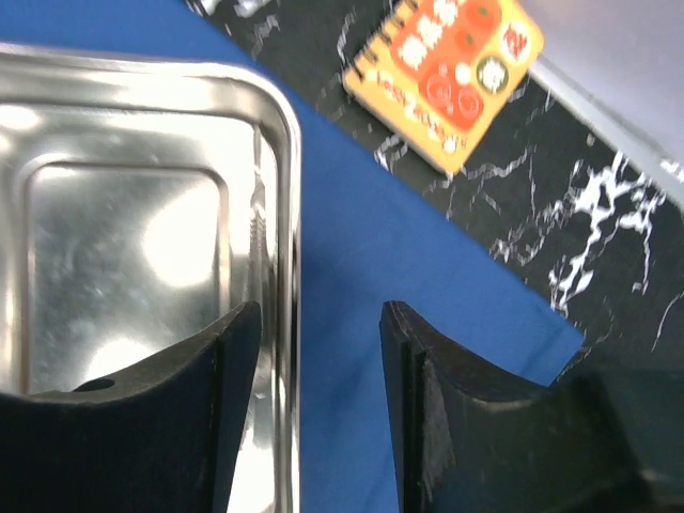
the blue cloth located at (378, 246) approach depth from fingertips	6.8 cm
the steel tray located at (151, 173) lateral displacement relative to the gripper	8.5 cm left
remaining stroke from the gripper tips to the steel tray located at (151, 173)	8.4 cm
